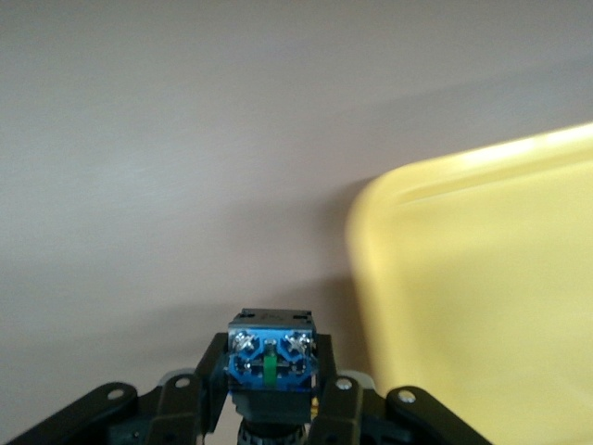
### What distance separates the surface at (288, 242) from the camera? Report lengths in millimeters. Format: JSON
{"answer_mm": 234}

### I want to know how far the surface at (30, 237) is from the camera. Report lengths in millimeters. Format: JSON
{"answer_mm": 230}

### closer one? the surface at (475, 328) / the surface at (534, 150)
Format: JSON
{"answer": "surface at (534, 150)"}

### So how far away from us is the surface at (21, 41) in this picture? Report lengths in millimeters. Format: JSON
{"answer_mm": 219}

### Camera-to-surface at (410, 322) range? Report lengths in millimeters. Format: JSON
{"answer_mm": 241}

